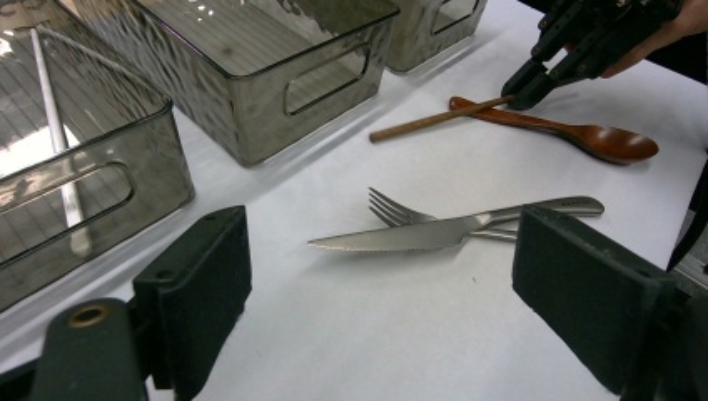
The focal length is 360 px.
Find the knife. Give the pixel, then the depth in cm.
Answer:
[401,234], 22.8 cm

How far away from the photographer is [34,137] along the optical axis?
0.247m

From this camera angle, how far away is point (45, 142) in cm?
24.5

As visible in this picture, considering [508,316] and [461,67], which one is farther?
[461,67]

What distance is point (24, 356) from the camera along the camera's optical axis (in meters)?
0.172

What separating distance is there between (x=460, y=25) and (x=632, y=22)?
159 millimetres

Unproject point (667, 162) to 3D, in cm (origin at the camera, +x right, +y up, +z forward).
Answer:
(29.1, 3.6, 33.4)

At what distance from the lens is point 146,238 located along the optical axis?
0.217 meters

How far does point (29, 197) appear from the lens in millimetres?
154

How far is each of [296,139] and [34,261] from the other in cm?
16.9

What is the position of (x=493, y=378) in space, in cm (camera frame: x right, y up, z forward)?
(7.6, -9.7, 19.7)

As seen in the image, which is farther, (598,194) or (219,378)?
(598,194)

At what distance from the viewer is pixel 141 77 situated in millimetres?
194

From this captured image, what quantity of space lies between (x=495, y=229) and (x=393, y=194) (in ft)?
0.247

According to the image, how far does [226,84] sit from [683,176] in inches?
15.45

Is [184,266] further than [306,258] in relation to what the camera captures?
No

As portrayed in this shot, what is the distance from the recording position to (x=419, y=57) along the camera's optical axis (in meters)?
0.357

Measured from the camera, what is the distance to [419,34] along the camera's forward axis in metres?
0.328
